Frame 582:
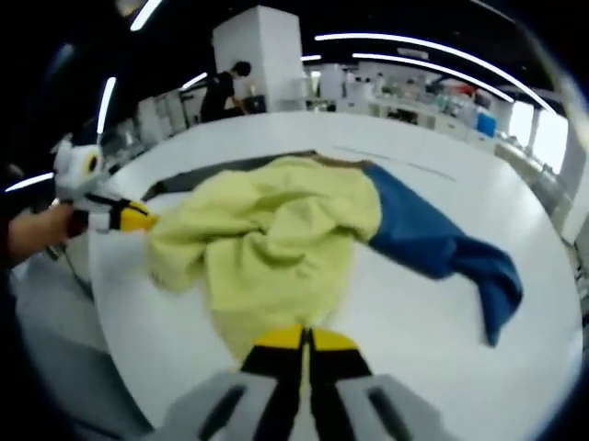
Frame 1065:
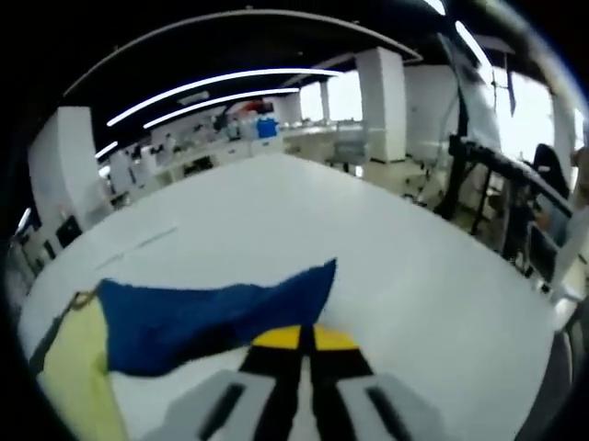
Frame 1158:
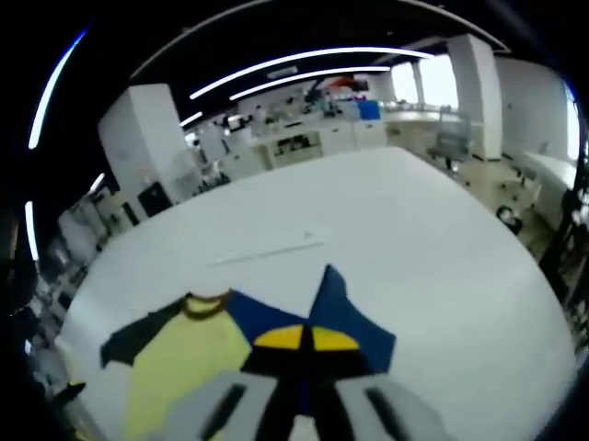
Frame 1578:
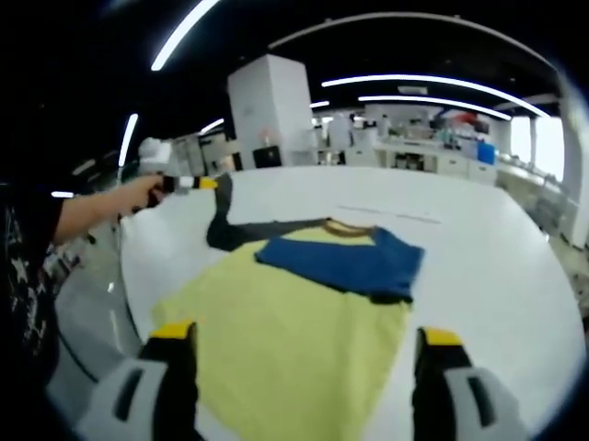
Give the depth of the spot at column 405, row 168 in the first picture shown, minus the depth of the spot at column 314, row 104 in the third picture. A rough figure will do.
-433 cm
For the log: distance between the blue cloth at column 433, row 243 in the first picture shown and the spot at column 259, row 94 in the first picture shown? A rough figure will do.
287 cm
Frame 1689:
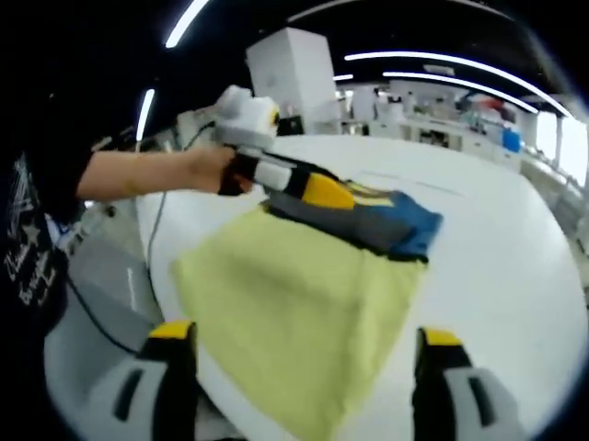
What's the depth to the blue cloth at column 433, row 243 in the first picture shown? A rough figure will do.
17 cm
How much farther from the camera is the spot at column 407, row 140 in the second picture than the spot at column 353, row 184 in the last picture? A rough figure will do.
344 cm
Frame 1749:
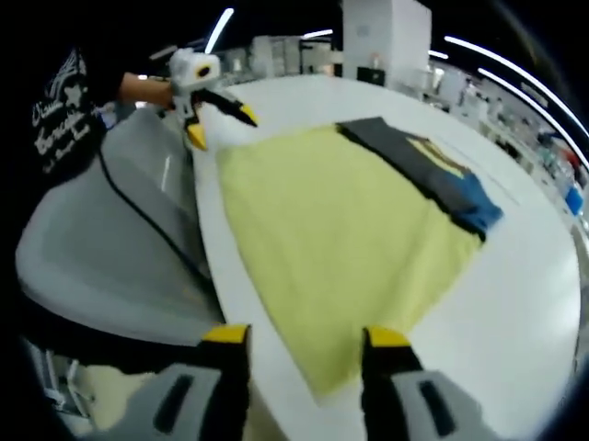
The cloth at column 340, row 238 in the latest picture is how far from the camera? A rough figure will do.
18 cm
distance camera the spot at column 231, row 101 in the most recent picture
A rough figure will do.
25 cm
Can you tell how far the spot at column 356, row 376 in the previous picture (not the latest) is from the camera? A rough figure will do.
14 cm
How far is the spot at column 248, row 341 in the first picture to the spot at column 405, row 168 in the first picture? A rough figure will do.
41 cm
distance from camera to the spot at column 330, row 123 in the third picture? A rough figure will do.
214 cm
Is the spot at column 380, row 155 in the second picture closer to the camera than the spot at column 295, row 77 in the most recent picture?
no
